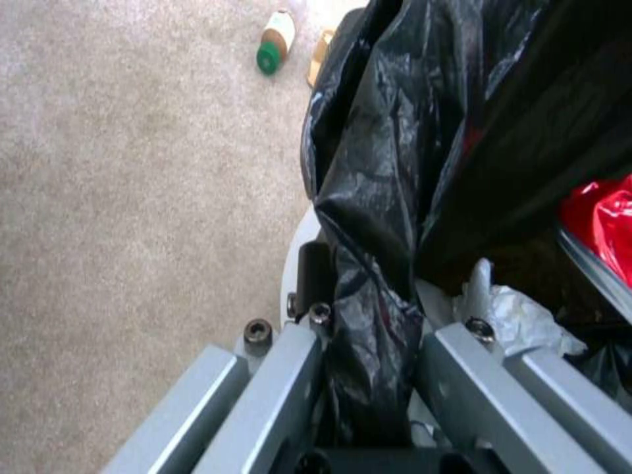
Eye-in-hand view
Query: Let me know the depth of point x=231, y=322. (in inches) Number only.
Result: 16.9
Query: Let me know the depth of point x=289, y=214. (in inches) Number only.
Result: 20.5
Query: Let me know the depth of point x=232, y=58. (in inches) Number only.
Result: 22.6
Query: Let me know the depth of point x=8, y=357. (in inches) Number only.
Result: 12.9
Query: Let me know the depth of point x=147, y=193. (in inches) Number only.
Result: 17.2
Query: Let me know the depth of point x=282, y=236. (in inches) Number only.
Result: 19.8
